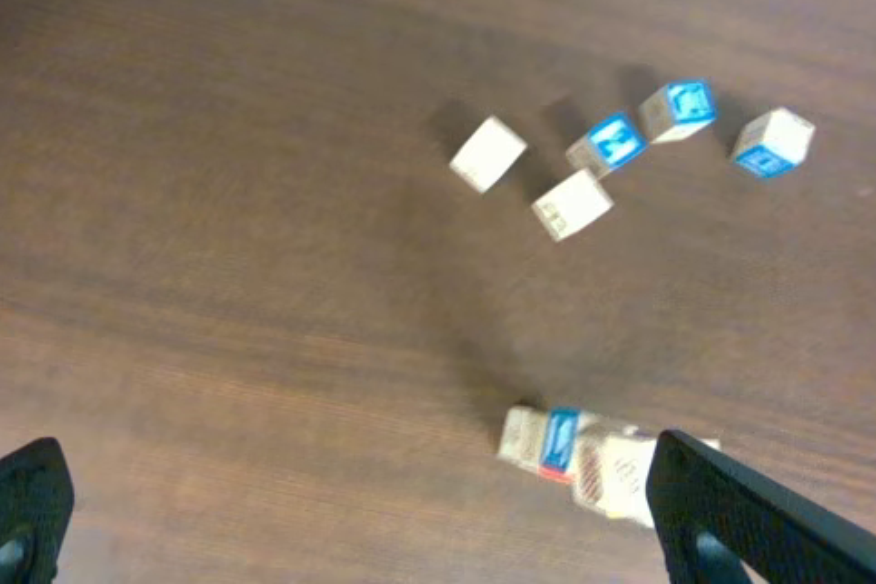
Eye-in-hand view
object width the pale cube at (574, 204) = 4.2 centimeters
